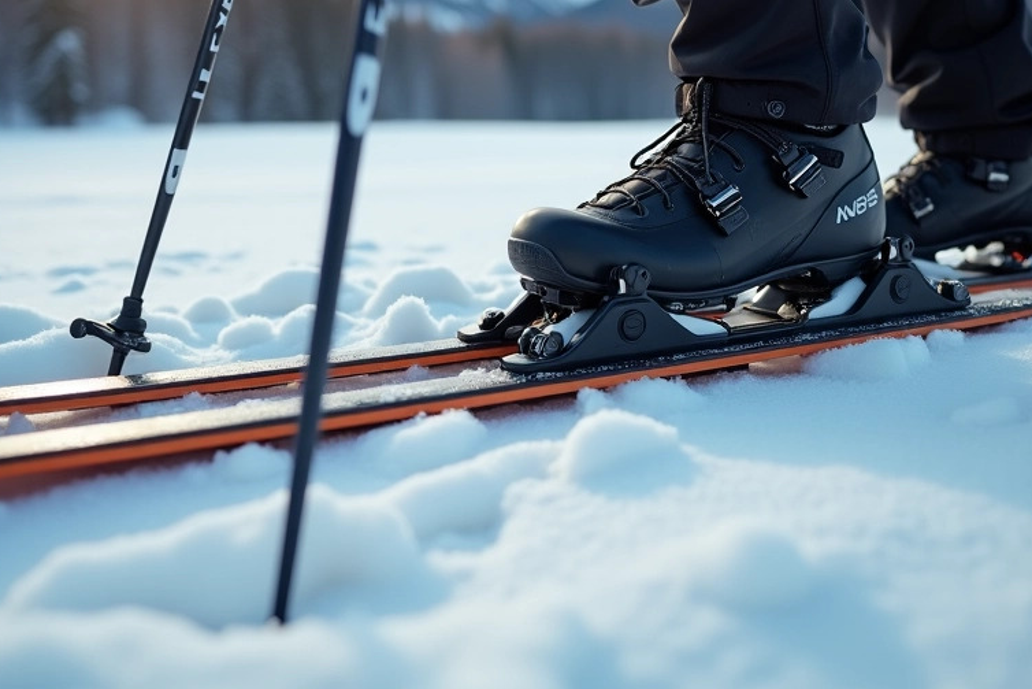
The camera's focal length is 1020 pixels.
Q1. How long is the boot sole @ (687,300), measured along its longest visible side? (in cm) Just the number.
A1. 26.8

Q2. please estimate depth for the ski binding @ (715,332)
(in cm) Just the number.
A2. 78.0

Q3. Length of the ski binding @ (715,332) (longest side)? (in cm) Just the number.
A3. 39.5

